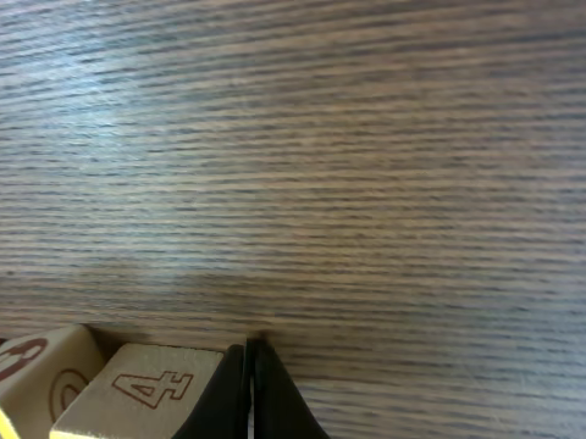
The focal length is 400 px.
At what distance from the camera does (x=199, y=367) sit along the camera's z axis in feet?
0.306

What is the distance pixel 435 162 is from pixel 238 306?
0.176ft

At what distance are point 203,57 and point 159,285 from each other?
54 millimetres

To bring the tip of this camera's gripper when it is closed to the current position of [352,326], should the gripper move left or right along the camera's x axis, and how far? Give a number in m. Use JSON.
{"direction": "right", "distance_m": 0.024}

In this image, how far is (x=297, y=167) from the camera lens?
8.4 cm

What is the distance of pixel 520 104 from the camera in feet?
0.251

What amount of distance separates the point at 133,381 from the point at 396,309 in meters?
0.062

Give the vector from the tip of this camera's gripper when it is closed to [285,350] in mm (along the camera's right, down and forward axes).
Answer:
(8, -3, 2)

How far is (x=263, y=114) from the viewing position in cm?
8.2

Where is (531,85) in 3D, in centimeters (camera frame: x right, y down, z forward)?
(4.3, -2.4, 7.5)

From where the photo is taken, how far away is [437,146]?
80 mm

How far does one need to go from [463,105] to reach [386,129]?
0.047 ft

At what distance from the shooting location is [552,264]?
0.084 meters

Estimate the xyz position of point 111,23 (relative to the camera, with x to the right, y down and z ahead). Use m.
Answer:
(-0.038, -0.042, 0.080)

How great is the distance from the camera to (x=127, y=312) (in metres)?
0.099

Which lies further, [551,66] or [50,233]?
[50,233]

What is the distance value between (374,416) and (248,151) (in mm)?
70

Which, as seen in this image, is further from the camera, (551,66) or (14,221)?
(14,221)

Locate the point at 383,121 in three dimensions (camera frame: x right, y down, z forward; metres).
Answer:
(0.018, -0.019, 0.080)

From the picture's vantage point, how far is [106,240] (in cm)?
9.4

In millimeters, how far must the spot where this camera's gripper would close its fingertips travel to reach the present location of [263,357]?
14

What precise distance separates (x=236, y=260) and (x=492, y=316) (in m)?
0.056

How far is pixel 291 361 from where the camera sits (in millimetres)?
97
